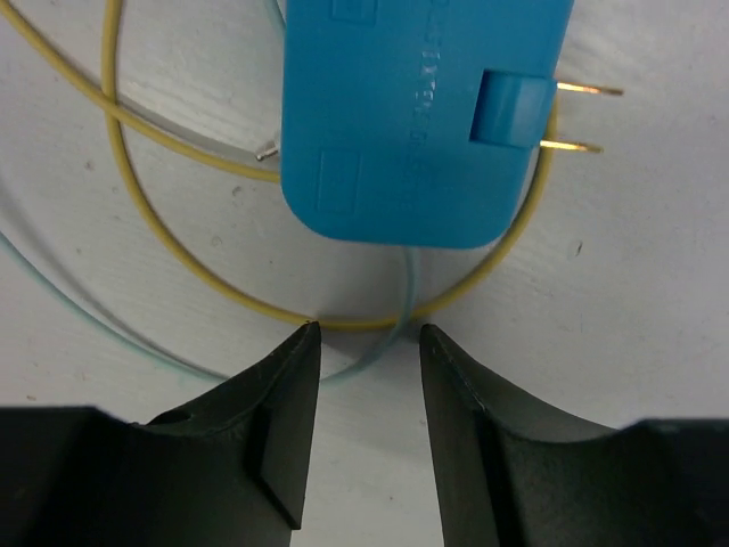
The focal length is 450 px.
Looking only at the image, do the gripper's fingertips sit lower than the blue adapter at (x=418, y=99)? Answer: yes
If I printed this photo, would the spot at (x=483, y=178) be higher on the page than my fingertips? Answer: yes
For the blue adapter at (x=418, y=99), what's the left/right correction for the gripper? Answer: 1.0 cm to the right
